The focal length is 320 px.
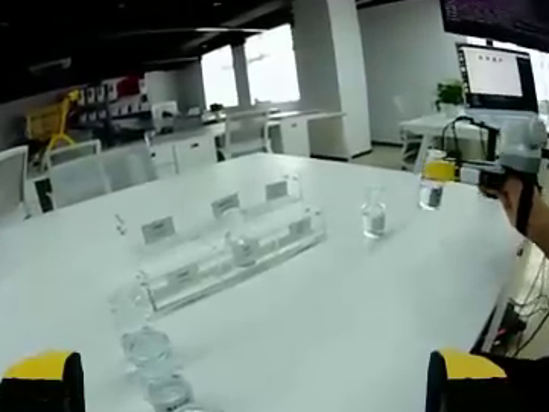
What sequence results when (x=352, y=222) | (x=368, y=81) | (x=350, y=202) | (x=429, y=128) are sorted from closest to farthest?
(x=352, y=222) → (x=350, y=202) → (x=429, y=128) → (x=368, y=81)

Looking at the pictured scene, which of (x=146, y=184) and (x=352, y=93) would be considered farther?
(x=352, y=93)

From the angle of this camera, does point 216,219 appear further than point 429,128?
No

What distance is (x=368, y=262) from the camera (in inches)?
19.76

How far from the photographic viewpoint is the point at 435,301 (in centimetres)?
37.9

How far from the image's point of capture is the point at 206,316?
40.5 centimetres

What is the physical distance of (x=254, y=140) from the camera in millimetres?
3076

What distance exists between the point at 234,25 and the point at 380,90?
2.830m

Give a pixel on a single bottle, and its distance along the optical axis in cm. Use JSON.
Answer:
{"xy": [371, 213], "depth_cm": 56.7}

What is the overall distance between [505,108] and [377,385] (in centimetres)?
101.6

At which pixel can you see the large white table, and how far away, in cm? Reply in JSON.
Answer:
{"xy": [365, 332], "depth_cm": 34.9}

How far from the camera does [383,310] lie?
380 millimetres

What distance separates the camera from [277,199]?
0.586 m

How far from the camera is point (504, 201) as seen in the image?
390mm

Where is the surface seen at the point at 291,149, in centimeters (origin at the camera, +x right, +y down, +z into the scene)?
(18.2, -60.1, 343.0)

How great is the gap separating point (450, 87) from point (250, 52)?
398.5cm

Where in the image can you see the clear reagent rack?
[231,253]

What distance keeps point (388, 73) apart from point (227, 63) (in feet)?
9.519

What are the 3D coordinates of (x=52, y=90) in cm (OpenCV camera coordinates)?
(-378.2, -199.1, 433.1)

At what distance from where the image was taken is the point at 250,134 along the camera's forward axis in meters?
3.039
